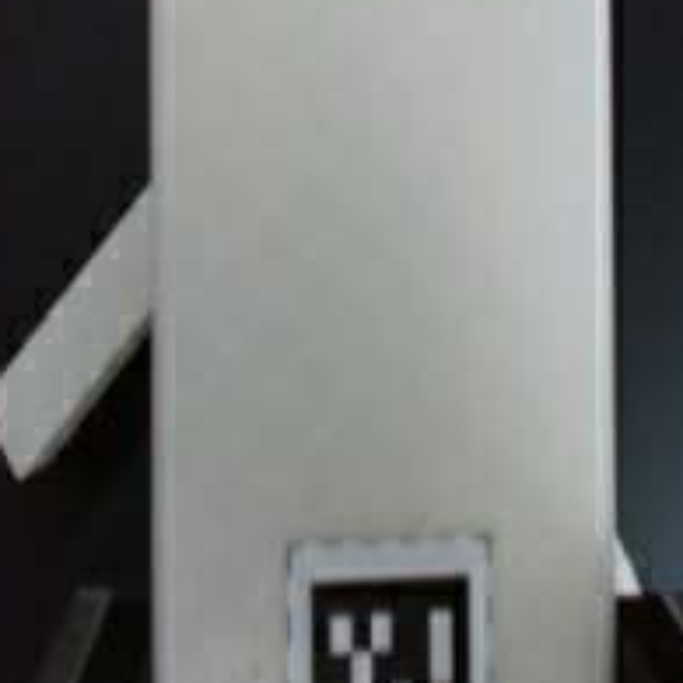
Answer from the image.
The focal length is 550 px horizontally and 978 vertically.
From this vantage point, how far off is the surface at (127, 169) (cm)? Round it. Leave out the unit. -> 23
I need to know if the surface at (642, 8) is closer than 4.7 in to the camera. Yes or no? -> no
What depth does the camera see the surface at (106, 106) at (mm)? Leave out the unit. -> 227
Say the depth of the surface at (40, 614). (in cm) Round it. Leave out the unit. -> 23
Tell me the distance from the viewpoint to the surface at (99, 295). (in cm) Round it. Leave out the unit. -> 20
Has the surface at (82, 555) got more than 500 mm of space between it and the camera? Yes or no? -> no
